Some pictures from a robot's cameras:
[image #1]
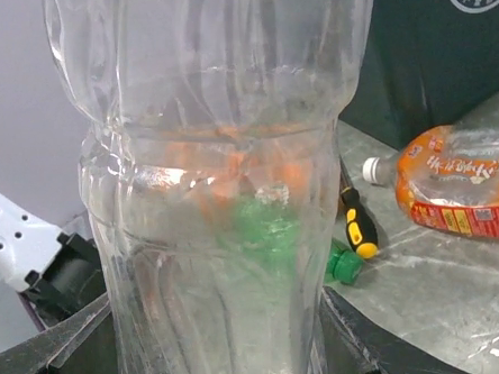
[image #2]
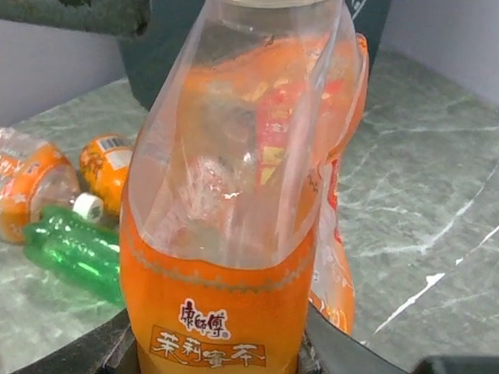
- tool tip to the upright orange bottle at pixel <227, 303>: 5.9 centimetres
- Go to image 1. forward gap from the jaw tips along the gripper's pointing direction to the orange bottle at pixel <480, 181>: 25.3 centimetres
